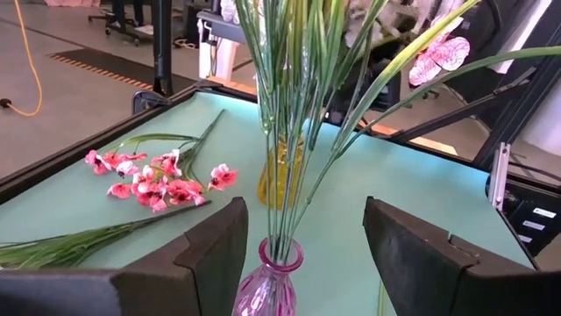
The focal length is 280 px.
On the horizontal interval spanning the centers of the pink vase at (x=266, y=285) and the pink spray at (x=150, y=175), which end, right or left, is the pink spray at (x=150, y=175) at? Left
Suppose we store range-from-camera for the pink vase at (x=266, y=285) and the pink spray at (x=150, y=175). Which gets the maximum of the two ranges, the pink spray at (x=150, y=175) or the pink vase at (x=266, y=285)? The pink spray
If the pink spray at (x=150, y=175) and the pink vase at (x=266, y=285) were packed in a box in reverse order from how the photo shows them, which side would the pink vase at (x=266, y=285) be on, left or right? Left
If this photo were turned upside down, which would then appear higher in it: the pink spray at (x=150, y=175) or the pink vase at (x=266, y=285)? The pink vase
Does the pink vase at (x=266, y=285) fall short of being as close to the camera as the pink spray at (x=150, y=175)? No
